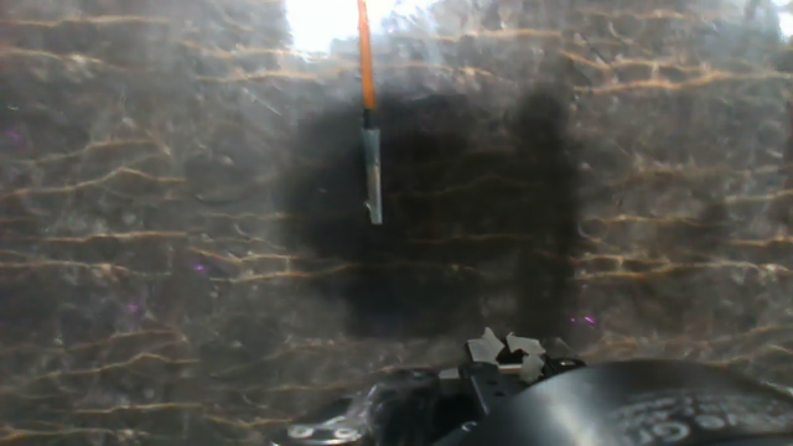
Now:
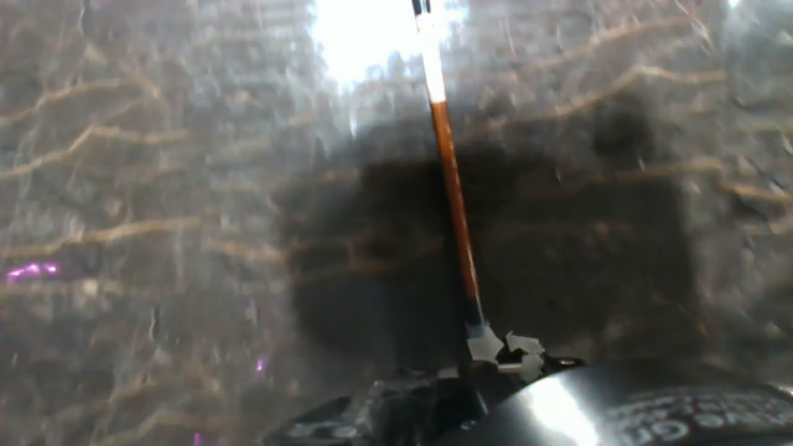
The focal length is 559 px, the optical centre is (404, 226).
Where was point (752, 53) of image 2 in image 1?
out of view
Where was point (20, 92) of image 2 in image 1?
out of view
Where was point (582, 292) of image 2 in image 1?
[450, 119]
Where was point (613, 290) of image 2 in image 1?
[473, 120]
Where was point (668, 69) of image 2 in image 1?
out of view
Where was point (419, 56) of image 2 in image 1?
out of view
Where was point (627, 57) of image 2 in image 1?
out of view
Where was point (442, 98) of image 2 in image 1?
out of view
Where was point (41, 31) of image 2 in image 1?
out of view
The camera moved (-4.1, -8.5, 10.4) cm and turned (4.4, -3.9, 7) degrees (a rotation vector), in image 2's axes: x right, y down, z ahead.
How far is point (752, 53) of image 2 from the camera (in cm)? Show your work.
Match in image 1: out of view, so can't triangulate
Depth: about 27.0 cm
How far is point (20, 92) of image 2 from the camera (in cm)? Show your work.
Match in image 1: out of view, so can't triangulate
Depth: about 25.8 cm
